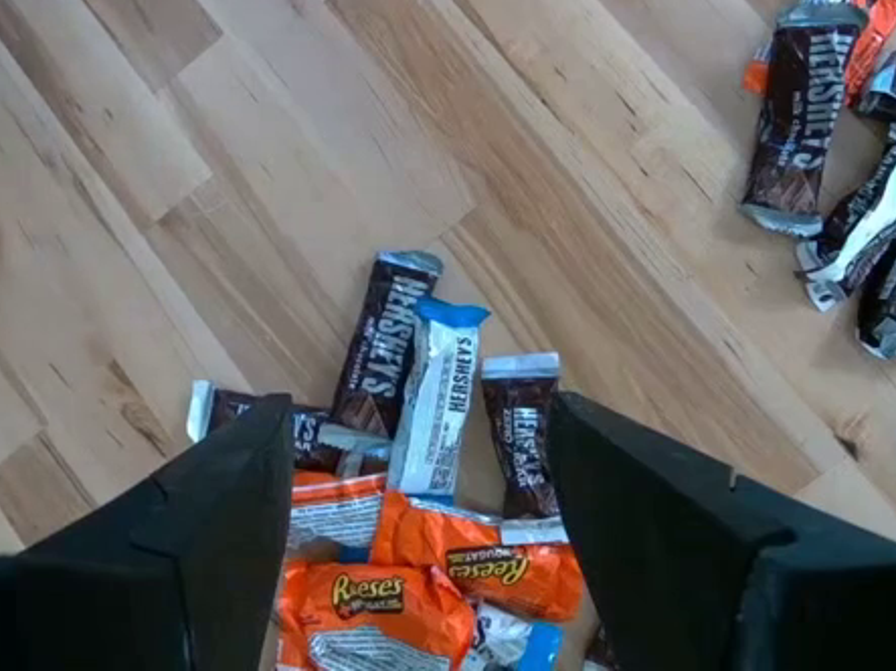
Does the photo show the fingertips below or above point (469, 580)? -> above
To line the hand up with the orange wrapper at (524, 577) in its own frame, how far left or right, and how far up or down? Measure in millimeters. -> right: 51 mm; down: 133 mm
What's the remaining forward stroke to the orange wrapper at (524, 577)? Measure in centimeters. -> 10.9 cm
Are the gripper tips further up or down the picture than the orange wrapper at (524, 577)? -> up
